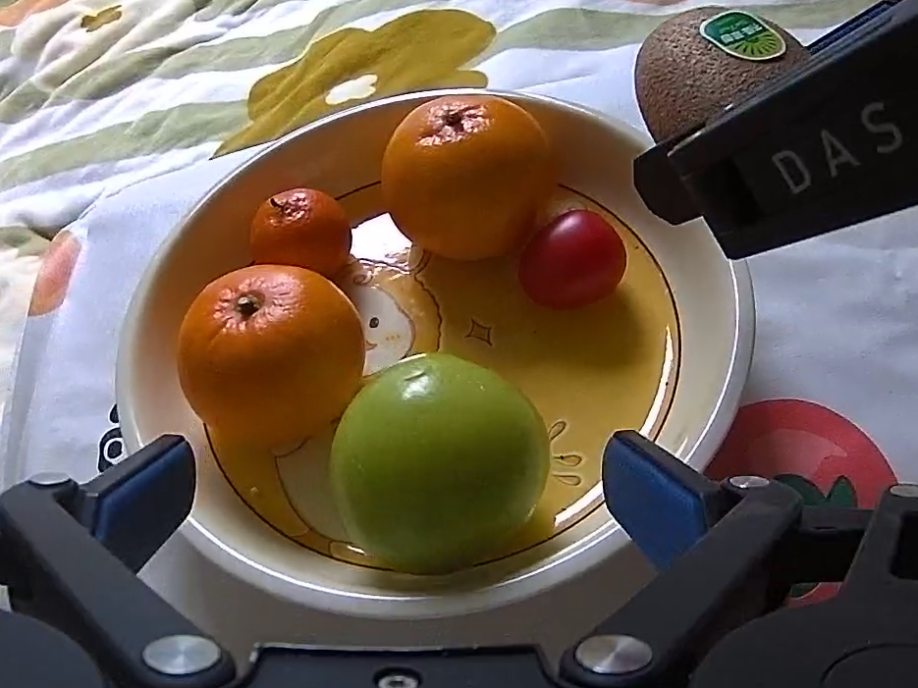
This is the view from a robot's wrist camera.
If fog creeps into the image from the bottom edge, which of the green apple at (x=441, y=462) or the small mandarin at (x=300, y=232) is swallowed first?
the green apple

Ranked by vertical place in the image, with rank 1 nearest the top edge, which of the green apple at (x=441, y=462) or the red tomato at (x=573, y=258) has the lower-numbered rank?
the red tomato

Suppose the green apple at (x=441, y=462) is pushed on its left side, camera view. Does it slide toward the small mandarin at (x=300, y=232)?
no

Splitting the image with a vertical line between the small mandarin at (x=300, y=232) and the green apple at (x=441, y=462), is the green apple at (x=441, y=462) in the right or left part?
right

